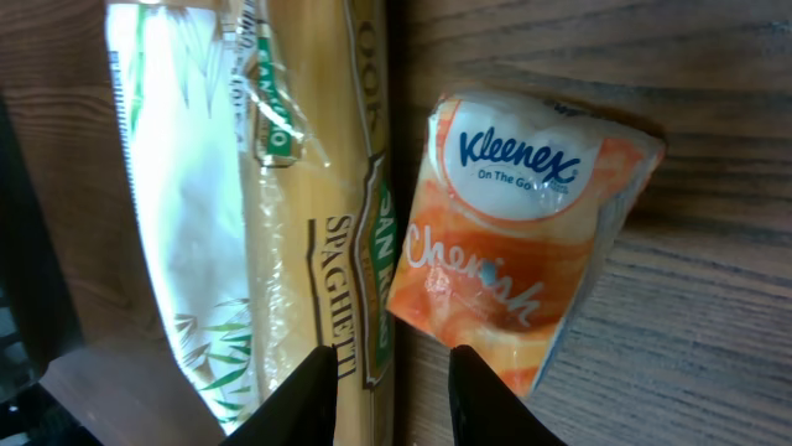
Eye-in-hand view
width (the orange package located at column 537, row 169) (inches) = 2
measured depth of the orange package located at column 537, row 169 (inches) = 3
